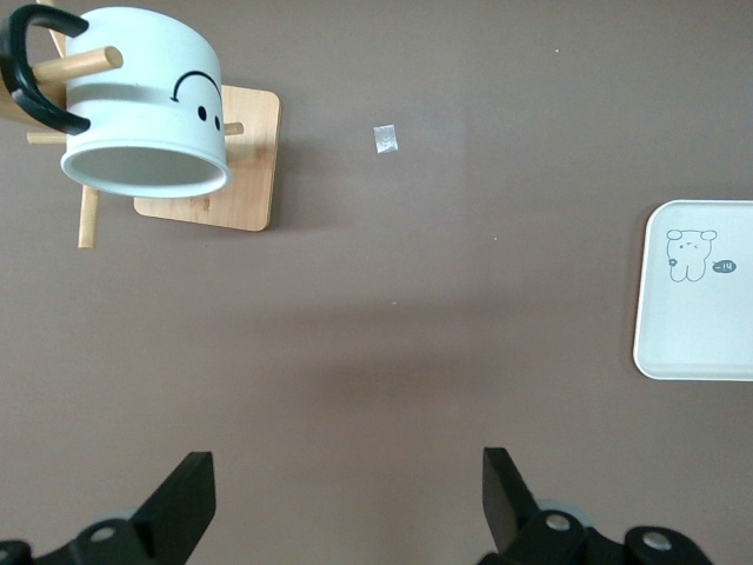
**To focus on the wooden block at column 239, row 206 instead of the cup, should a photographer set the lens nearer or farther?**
farther

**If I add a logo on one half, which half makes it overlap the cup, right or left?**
left

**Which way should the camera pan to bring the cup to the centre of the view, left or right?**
left

